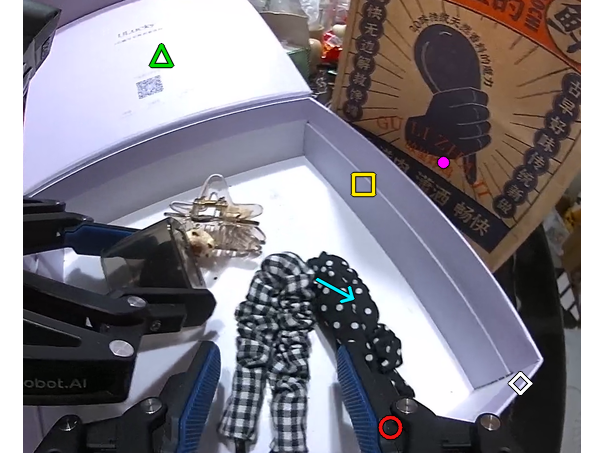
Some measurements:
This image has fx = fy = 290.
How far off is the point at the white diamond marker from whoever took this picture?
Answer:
about 8.2 cm
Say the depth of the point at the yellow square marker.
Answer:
about 18.4 cm
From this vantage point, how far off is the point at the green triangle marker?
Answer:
about 18.6 cm
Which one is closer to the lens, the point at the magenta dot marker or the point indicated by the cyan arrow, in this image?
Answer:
the point indicated by the cyan arrow
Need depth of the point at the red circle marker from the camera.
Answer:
about 6.6 cm
